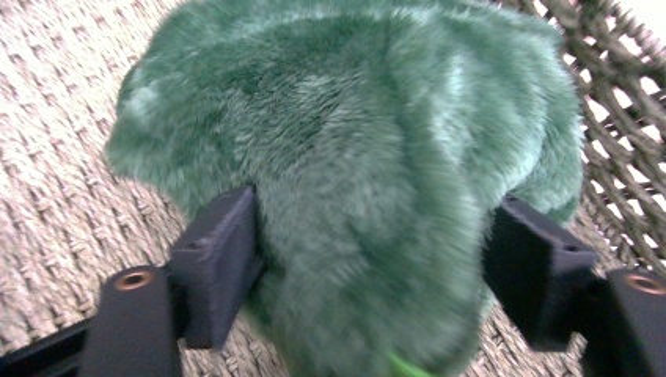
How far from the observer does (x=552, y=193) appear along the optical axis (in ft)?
0.291

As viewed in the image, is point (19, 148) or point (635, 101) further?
point (19, 148)

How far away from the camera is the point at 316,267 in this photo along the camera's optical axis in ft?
0.269

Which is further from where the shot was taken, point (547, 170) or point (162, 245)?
point (162, 245)

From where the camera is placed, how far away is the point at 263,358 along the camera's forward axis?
5.52 inches

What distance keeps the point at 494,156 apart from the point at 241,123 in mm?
65

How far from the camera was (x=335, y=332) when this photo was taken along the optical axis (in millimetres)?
79

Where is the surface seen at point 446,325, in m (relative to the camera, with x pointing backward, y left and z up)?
(-0.074, -0.025, -0.030)

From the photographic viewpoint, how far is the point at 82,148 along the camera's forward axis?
0.157 meters

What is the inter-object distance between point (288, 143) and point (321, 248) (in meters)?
0.028

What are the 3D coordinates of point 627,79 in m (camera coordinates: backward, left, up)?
(-0.109, -0.095, 0.035)

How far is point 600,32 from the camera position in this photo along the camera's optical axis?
10.9 centimetres

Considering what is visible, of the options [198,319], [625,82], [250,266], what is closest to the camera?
[198,319]

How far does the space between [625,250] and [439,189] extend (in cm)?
12.8

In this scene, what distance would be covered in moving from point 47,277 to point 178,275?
12.2 cm

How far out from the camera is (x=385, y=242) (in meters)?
0.077

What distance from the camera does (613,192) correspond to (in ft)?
0.446

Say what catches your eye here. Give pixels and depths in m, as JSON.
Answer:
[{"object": "toy", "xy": [354, 179], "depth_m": 0.080}, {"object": "basket floor", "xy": [55, 157], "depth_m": 0.156}, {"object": "wall", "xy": [621, 117], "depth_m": 0.116}]
